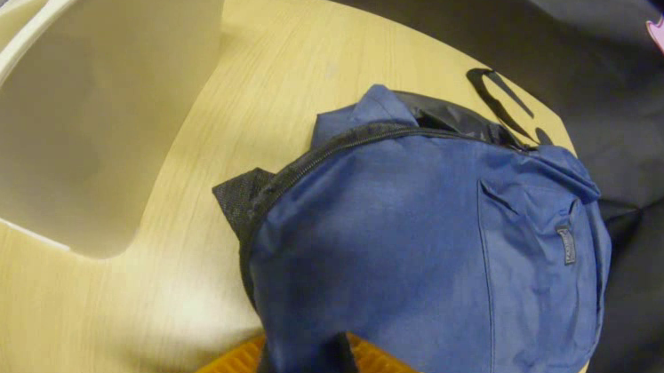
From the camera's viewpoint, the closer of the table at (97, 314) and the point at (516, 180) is the table at (97, 314).
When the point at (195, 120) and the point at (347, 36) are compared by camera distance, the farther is the point at (347, 36).
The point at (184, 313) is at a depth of 135 mm.
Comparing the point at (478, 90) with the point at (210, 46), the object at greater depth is the point at (478, 90).
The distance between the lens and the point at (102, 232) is 102 mm.
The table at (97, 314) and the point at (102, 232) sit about 74 mm from each other.
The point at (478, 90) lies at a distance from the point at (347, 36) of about 194 mm.
